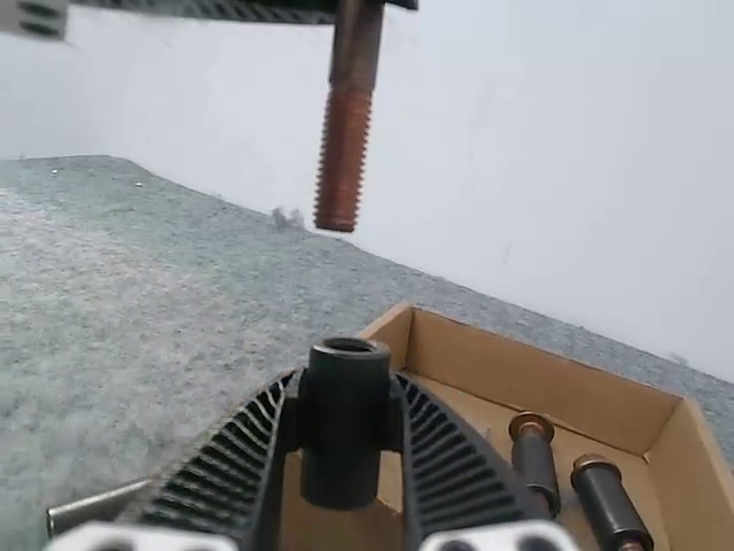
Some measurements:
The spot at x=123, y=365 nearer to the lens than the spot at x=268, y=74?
Yep.
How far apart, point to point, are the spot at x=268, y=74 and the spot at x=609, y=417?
41.7 centimeters.
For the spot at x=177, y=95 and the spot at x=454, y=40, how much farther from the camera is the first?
16.3 centimeters.
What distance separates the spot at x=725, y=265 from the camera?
36.2 centimeters.
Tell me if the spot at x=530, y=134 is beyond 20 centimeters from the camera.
Yep.
